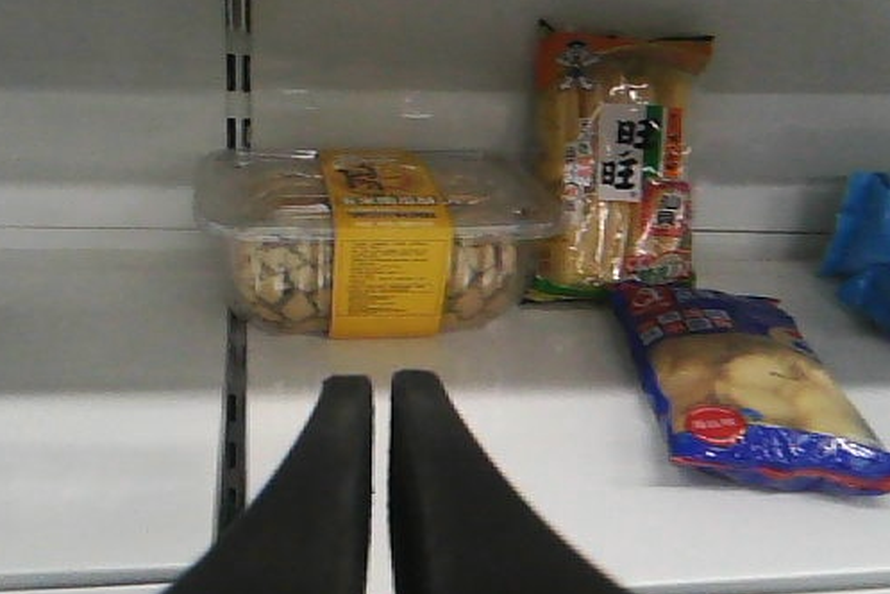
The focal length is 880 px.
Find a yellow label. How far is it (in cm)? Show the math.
Pixel: (390, 212)
Edges: (336, 245), (452, 238)
Span in pixels = √((452 − 336)² + (245 − 238)²) = 116 px
Real span ≈ 7.2 cm
Depth = focal length × real span ÷ span in pixels = 880 × 7.2 ÷ 116 = 54.6 cm
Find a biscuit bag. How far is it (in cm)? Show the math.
Pixel: (610, 144)
Edges: (613, 282), (625, 39)
Span in pixels = √((625 − 613)² + (282 − 39)²) = 243 px
Real span ≈ 17.6 cm
Depth = focal length × real span ÷ span in pixels = 880 × 17.6 ÷ 243 = 63.7 cm
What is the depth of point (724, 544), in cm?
42.2
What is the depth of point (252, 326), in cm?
58.8
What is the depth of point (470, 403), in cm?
52.1
